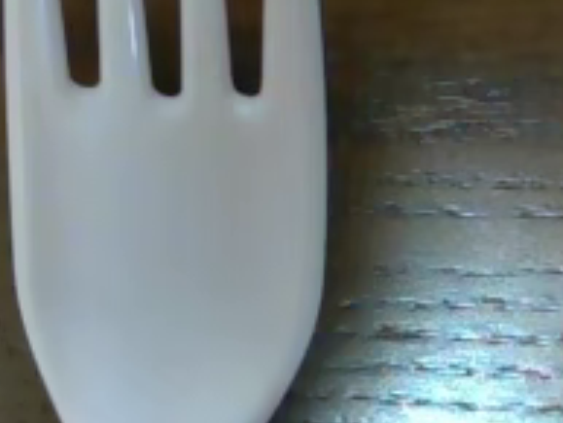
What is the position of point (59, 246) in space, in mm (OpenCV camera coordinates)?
(-19, 3, 79)

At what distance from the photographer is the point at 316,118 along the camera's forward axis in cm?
7.5

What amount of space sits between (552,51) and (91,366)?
0.046m

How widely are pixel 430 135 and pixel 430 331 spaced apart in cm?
1.9

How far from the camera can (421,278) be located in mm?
84

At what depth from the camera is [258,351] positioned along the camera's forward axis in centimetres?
8.2

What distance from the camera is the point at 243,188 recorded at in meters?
0.076

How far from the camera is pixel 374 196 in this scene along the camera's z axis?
0.264 ft

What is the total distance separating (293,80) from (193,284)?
0.019 metres

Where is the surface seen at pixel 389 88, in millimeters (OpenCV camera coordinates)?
(8, -10, 77)

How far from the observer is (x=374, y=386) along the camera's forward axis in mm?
88

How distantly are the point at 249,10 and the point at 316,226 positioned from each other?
1.8 centimetres

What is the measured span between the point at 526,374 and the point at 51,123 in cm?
4.8

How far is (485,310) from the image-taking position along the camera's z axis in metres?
0.085

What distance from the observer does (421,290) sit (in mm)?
84

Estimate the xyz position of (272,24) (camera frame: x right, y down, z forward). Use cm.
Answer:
(-0.1, -1.4, 7.2)

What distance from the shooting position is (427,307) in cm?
8.5
